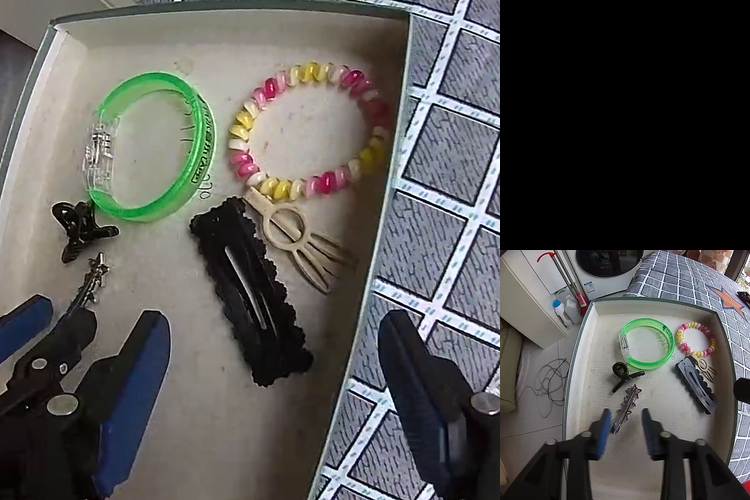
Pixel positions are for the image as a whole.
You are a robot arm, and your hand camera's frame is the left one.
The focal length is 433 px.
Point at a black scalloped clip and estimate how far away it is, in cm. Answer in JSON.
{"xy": [253, 294], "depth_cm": 18.5}
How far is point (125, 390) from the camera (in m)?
0.08
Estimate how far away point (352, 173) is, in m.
0.18
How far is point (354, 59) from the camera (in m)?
0.19
